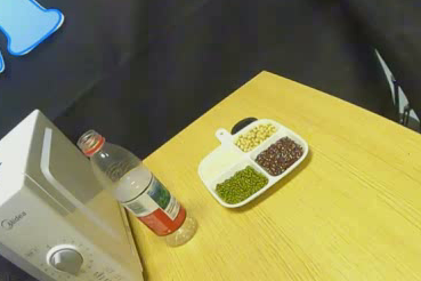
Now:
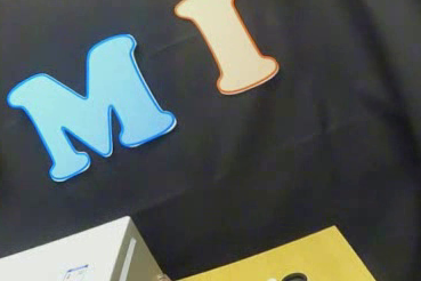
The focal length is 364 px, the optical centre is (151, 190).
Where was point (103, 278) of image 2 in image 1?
[18, 163]
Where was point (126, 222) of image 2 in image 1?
[35, 116]
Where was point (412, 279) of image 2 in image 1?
hidden
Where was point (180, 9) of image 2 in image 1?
out of view
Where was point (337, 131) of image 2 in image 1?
out of view
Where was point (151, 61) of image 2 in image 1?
out of view
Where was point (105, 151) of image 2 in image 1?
out of view
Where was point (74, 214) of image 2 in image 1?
out of view
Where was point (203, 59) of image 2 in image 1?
out of view
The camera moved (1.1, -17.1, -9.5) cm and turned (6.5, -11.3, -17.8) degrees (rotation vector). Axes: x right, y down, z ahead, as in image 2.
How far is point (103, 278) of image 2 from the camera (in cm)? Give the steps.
Match in image 1: (18, 163)
Lens distortion: too large to triangulate
Depth ≈ 52.6 cm
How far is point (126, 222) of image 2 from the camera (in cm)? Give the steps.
Match in image 1: (35, 116)
Lens distortion: too large to triangulate
Depth ≈ 67.7 cm
